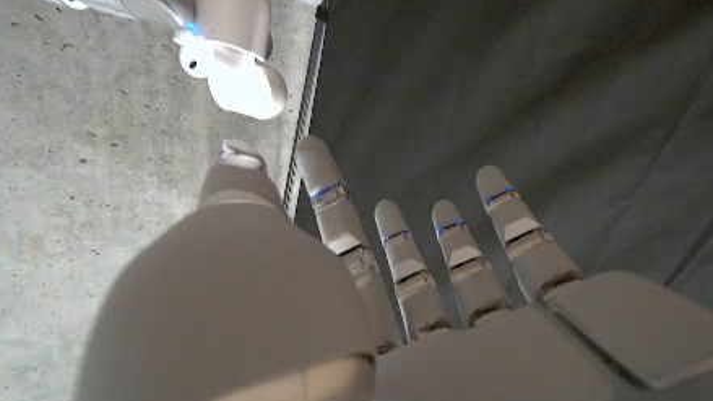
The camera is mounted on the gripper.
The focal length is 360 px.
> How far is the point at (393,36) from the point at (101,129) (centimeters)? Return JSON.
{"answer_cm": 54.4}
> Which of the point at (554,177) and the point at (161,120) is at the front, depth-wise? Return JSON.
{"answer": "point at (554,177)"}
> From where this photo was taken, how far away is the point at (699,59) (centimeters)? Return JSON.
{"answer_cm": 36.8}
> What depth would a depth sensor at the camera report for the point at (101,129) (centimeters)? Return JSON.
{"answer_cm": 71.8}
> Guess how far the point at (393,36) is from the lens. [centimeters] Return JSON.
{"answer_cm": 66.4}
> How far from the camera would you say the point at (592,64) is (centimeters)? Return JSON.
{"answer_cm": 44.3}
